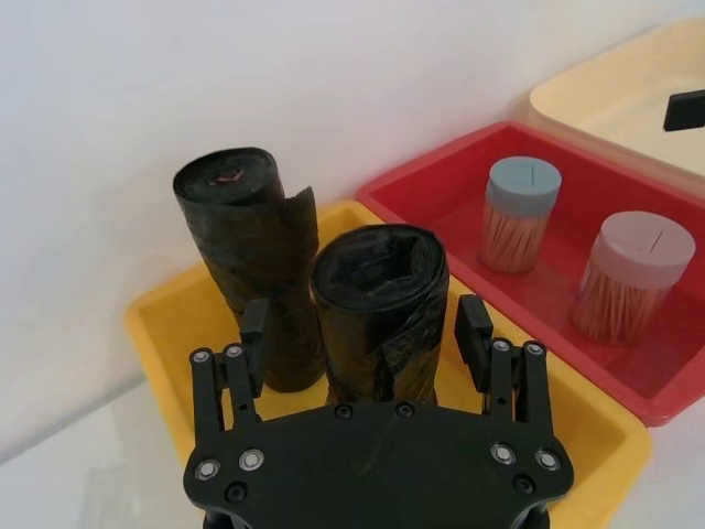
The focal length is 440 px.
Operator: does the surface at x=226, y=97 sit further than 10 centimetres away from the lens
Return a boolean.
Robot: True
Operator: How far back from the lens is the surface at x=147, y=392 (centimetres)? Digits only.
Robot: 30.5
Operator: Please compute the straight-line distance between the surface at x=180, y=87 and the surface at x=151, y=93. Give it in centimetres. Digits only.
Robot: 1.5
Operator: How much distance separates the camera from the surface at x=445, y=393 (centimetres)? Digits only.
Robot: 28.4
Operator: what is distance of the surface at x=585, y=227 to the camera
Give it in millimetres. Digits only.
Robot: 361
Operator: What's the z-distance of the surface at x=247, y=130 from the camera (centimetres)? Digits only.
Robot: 26.1
